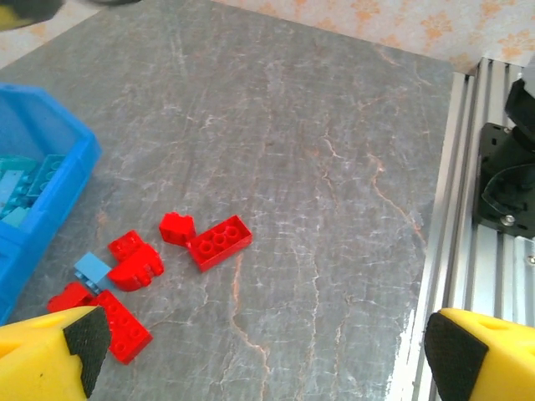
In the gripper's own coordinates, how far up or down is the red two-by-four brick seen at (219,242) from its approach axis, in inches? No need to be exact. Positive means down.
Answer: +5
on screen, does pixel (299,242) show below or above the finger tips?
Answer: above
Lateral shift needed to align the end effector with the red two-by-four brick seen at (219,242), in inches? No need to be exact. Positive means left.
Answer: +2
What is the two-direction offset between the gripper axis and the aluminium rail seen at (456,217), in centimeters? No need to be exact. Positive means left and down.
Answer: -24, +12
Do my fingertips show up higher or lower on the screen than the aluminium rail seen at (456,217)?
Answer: lower
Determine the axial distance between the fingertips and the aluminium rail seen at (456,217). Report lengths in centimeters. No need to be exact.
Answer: 29
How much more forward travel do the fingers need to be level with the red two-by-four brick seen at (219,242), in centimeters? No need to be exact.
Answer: 23
